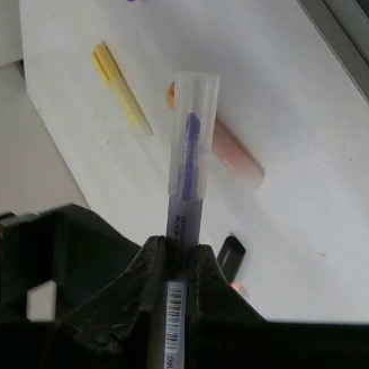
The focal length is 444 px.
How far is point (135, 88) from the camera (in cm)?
47.0
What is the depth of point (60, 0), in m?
0.544
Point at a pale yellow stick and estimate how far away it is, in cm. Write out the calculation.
Pixel: (121, 88)
Edge pixels: (96, 46), (143, 133)
Apparent size = √((143 - 96)² + (133 - 46)²) = 99 px
Real size ≈ 10.7 cm
Depth = focal length · real size / apparent size = 444 · 10.7 / 99 = 48.0 cm
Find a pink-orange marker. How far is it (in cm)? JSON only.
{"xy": [227, 148], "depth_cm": 35.1}
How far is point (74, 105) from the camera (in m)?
0.680
